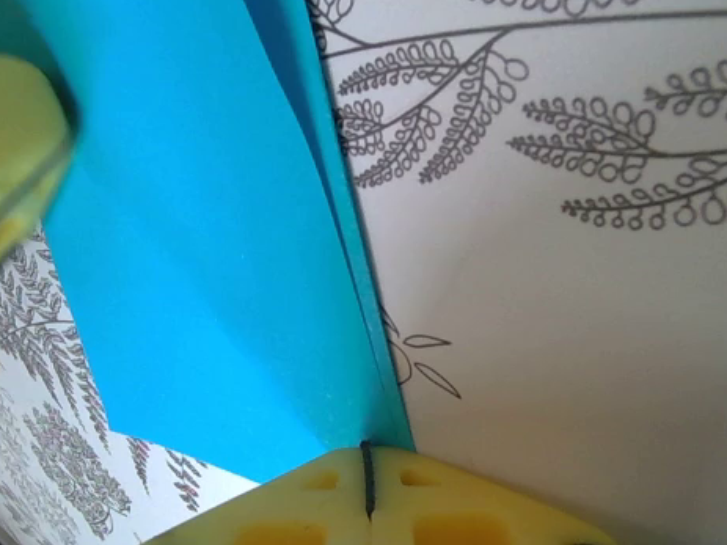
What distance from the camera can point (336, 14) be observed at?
0.216 ft

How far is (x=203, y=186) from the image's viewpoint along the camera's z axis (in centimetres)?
9.2

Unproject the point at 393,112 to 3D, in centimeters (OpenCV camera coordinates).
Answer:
(0.3, -1.8, 6.6)

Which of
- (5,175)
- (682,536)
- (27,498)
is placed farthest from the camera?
(27,498)

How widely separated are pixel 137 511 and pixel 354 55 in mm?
161

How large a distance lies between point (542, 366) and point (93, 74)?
0.273ft

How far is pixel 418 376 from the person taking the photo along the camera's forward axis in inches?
3.19

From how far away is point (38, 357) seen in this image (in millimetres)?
183

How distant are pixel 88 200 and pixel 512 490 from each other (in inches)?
3.63

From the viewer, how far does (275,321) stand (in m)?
0.095

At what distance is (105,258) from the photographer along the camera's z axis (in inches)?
4.87

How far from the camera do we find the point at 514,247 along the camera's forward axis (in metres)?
0.064

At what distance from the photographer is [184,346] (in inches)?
4.62

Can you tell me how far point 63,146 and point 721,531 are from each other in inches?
4.44

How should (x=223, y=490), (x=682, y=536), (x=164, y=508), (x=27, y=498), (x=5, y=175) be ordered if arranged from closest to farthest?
1. (x=682, y=536)
2. (x=5, y=175)
3. (x=223, y=490)
4. (x=164, y=508)
5. (x=27, y=498)

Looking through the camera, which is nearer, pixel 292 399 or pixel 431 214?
pixel 431 214

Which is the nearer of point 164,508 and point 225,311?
point 225,311

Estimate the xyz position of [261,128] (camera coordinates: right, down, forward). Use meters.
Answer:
(-0.013, -0.019, 0.079)

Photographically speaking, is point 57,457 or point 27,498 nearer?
point 57,457

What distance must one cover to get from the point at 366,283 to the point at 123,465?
127 millimetres

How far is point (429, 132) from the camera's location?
64 mm

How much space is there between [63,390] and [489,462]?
0.146 metres

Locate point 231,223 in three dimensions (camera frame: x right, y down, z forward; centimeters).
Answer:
(-2.0, -0.7, 9.1)
